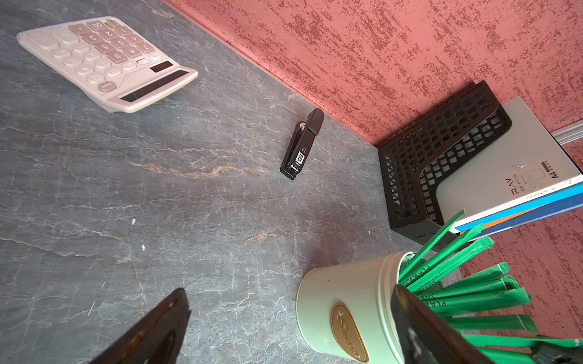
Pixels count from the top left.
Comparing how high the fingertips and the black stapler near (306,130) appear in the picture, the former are lower.
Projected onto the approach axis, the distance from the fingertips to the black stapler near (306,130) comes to 12.8 inches.
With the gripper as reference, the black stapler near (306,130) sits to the right.
